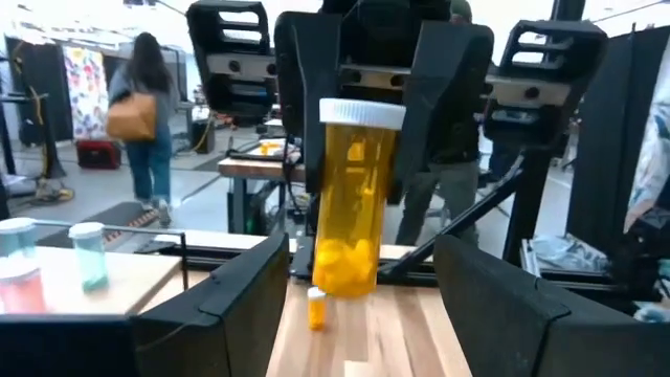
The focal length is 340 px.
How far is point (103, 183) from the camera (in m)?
3.72
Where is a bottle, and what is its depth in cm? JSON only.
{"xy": [87, 230], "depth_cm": 31.9}
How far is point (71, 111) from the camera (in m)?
4.16
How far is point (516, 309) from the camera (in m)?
0.07
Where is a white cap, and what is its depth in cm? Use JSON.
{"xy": [19, 224], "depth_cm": 32.9}
